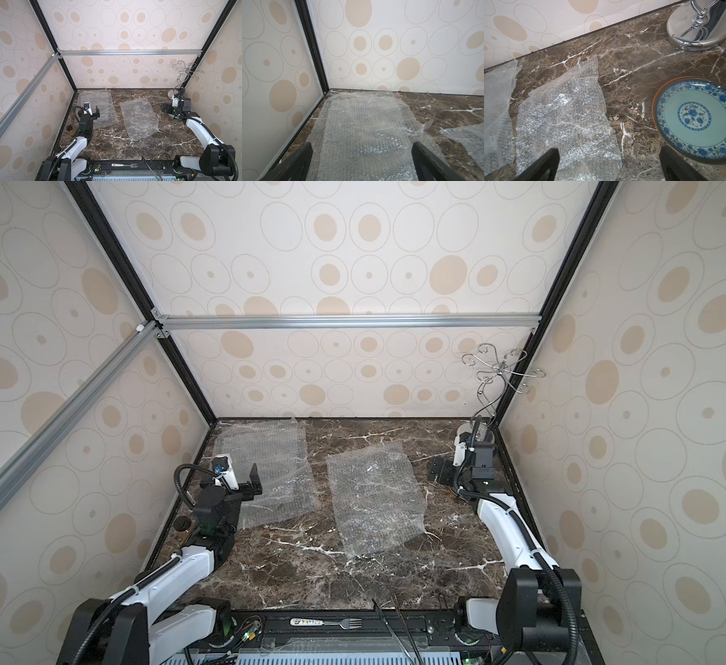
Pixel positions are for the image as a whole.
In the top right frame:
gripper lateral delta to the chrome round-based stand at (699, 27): Right by 22.5 centimetres.
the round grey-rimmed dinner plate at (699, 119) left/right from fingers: Right by 17.5 centimetres.
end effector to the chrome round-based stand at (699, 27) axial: 24.2 centimetres.
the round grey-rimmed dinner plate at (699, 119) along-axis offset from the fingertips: 9.9 centimetres.
